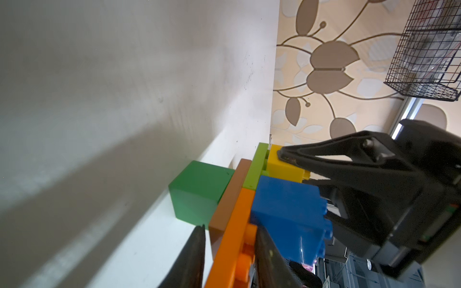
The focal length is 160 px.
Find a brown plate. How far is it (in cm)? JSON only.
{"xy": [229, 194], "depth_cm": 10.3}
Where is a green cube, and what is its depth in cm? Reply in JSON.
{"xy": [199, 189], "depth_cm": 10.9}
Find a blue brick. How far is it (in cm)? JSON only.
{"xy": [287, 212], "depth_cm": 9.0}
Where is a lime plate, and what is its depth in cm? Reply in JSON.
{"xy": [257, 167], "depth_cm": 12.7}
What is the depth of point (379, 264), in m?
0.14
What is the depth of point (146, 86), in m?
0.08
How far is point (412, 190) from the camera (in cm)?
11.7
